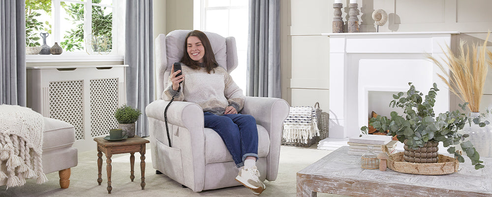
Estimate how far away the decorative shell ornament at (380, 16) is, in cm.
447.3
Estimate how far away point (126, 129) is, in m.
3.150
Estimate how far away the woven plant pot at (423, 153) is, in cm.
227.5
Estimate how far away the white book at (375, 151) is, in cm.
268.0
